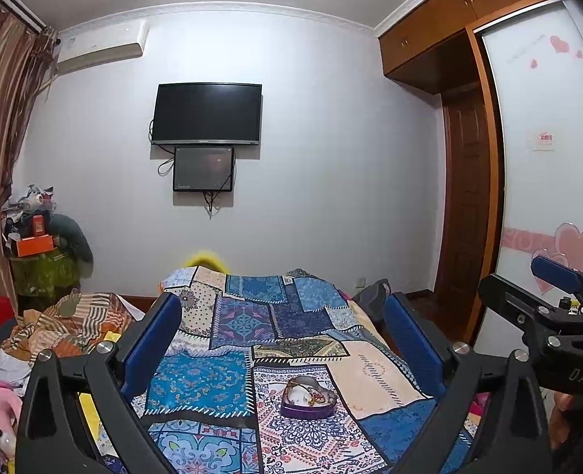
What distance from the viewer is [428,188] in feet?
6.570

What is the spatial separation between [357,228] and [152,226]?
150.0 centimetres

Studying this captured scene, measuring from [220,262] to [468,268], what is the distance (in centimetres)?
197.8

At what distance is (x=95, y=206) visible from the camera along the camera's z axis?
53.46 inches

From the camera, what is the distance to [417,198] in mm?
1984

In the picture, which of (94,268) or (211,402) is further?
(94,268)

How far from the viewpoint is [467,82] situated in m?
1.420

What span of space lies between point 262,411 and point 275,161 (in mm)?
1513

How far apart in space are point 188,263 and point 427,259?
2091 millimetres

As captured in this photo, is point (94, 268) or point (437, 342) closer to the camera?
point (437, 342)

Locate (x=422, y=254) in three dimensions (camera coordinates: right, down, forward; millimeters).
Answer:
(1228, 173, 2115)

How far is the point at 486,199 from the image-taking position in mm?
1500

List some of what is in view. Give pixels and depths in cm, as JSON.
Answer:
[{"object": "purple heart-shaped jewelry box", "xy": [309, 398], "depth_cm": 38.4}, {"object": "patchwork bedspread", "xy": [250, 324], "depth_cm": 77.2}, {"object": "smaller screen", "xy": [204, 169], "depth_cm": 146.0}, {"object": "wooden wardrobe", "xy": [465, 206], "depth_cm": 172.9}, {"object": "television", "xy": [207, 113], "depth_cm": 139.6}]

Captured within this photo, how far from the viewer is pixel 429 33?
3.523ft

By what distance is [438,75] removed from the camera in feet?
4.772

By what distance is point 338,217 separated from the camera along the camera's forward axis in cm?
182.3

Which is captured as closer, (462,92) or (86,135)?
(86,135)

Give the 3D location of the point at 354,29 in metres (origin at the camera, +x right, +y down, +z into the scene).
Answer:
(0.582, -1.807, 1.575)
